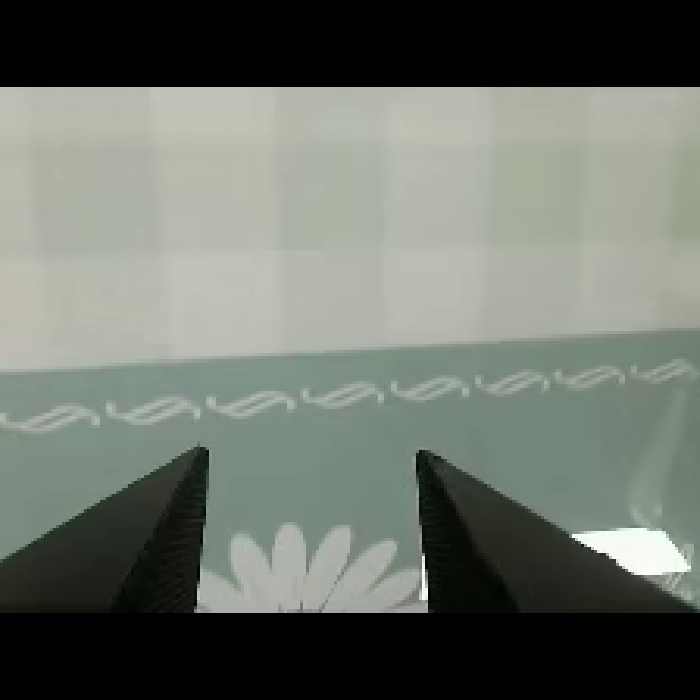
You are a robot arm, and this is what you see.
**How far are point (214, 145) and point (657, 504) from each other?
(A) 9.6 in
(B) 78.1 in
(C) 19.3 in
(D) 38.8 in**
A

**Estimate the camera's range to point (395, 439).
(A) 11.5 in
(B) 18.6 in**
A

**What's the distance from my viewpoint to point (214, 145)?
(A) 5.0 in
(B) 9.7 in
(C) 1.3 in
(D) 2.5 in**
B

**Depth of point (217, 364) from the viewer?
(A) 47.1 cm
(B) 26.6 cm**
B

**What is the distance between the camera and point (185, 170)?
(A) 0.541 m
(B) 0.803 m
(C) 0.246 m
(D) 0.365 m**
C

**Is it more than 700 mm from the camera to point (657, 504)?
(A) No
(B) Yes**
A

